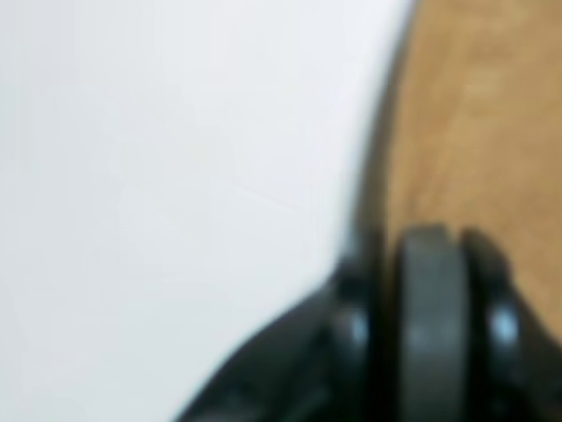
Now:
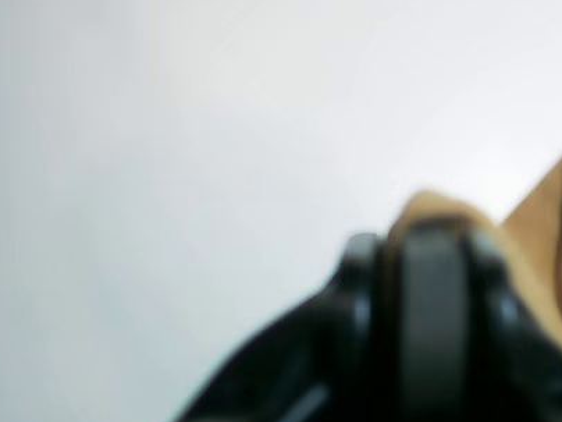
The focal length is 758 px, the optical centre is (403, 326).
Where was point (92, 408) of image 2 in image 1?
out of view
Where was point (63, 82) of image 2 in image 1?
out of view
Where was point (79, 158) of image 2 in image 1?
out of view
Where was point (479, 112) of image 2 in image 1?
out of view
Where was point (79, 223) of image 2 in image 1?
out of view
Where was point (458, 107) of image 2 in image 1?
out of view
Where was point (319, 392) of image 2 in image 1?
on the gripper
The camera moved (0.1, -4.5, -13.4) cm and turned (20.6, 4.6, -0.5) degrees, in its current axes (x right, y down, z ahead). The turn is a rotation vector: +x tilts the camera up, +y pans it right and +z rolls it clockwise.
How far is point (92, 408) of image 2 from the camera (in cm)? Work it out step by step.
Same point in image 1: out of view, so can't triangulate
Depth ≈ 25.2 cm
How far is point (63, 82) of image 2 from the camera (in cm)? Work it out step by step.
Same point in image 1: out of view, so can't triangulate
Depth ≈ 29.6 cm
